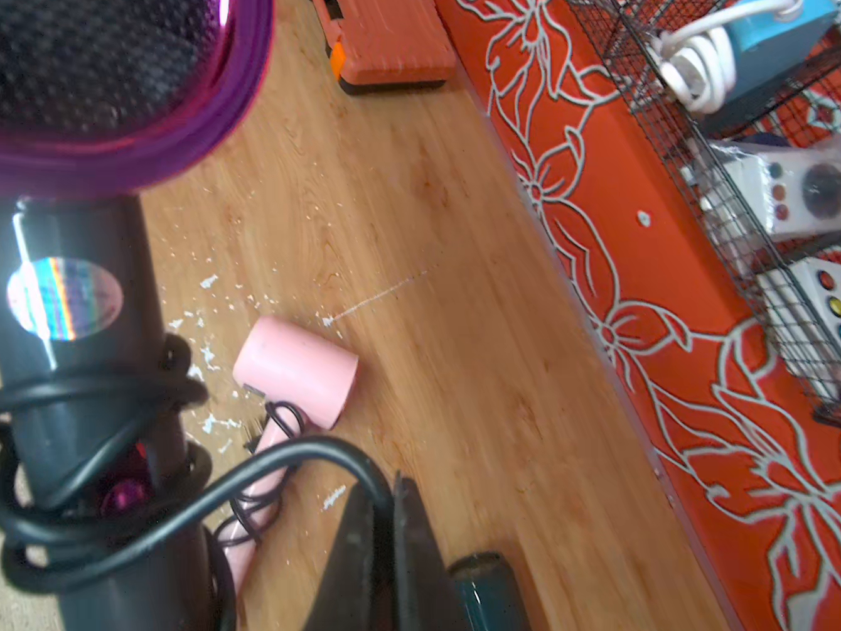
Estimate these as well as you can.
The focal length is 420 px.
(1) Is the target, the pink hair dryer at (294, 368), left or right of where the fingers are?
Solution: Left.
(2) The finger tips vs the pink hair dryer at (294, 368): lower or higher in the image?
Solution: Lower.
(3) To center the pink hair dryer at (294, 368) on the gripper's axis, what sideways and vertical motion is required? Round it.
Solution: Left: 9 cm; down: 17 cm.
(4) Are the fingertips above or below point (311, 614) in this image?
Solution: Above.
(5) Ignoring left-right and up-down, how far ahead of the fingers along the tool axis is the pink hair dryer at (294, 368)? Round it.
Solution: 25 cm.
